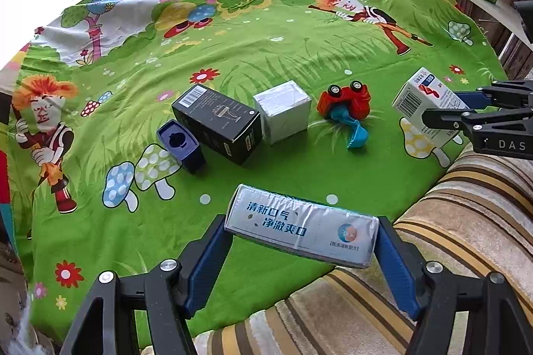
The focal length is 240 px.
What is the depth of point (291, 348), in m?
0.098
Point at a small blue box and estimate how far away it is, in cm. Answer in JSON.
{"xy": [181, 145], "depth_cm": 20.1}
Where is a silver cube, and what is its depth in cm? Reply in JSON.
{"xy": [283, 110], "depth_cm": 20.1}
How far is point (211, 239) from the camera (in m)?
0.091
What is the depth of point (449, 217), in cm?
14.9
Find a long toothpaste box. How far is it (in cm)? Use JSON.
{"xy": [301, 231], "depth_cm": 10.1}
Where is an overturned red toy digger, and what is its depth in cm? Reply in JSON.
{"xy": [345, 108], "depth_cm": 23.0}
